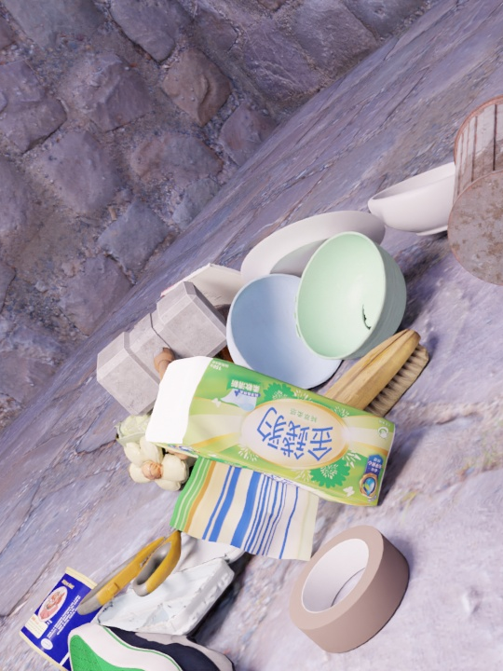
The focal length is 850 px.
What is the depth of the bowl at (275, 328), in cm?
105.8
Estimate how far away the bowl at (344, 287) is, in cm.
99.6
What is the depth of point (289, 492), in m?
0.675
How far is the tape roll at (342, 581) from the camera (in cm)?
64.4
